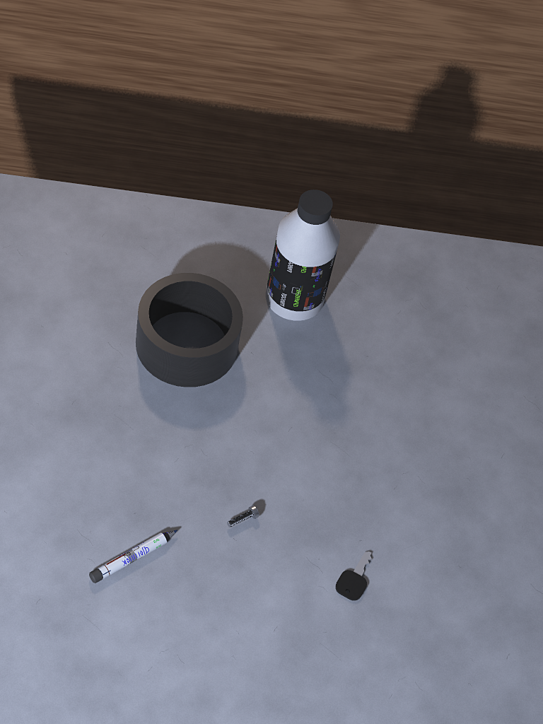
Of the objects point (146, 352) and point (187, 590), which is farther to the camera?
point (146, 352)

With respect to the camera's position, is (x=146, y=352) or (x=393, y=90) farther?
(x=393, y=90)

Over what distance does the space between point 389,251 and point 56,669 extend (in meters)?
0.54

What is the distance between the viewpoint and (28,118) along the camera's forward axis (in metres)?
1.83

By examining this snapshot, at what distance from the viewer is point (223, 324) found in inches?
53.46

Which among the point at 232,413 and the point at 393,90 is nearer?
the point at 232,413

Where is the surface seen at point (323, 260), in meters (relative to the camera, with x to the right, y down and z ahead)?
(0.047, -0.092, 1.313)

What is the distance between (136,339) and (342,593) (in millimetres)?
303

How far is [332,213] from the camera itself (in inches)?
76.38

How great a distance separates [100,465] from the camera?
1267mm

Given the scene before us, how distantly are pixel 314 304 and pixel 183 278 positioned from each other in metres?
0.13

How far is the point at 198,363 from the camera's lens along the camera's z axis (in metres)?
1.29

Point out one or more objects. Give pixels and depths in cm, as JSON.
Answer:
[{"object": "key", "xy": [353, 580], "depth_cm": 123.0}]

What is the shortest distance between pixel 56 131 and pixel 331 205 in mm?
668

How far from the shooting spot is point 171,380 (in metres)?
1.32

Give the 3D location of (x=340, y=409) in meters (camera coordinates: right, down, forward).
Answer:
(0.063, 0.044, 1.331)

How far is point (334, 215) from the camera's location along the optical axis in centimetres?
194.2

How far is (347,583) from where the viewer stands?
1.23 metres
